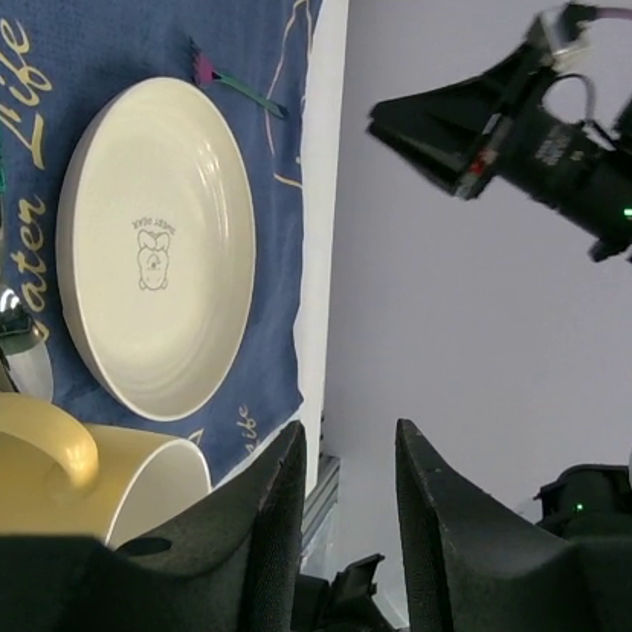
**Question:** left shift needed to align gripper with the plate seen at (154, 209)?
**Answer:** Yes.

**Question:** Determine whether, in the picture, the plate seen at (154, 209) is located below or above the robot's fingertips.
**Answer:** Above.

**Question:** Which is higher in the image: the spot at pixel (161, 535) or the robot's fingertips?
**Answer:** The robot's fingertips.

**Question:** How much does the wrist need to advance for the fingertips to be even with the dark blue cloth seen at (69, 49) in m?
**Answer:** 0.208

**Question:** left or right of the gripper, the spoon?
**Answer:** left

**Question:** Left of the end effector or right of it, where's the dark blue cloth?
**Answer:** left

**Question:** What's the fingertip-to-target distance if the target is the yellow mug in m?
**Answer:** 0.134

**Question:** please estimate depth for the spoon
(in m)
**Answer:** 0.246

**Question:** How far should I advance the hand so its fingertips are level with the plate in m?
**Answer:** 0.217

